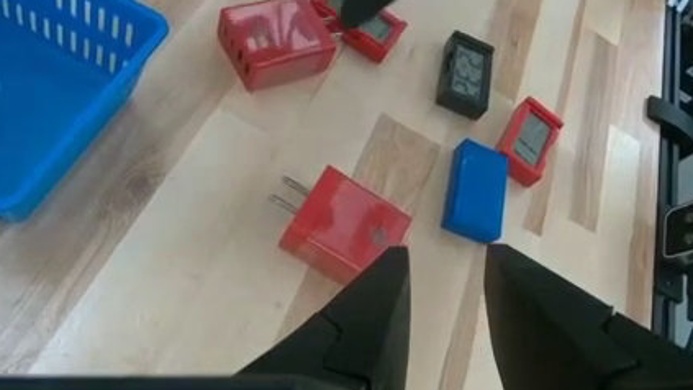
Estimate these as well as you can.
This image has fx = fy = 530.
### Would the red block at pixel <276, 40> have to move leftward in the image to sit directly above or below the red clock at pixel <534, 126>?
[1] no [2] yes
1

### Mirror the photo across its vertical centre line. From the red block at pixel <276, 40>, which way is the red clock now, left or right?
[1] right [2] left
2

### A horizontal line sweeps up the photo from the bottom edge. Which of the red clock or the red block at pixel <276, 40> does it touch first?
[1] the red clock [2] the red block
1

